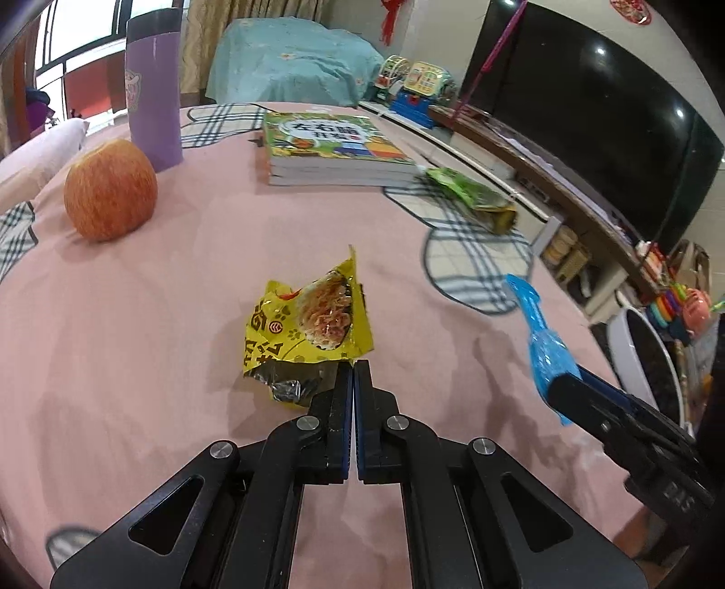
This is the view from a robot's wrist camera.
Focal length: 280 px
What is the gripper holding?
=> It is holding a crumpled yellow wrapper between its black fingertips.
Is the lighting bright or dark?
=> Fairly bright indoor light
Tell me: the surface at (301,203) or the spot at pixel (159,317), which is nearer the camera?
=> The spot at pixel (159,317).
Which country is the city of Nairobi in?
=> Kenya
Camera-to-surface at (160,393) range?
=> 4.6 inches.
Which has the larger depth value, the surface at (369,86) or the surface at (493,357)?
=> The surface at (369,86).
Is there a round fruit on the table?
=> Yes, there is a reddish-orange round fruit on the left side of the table.
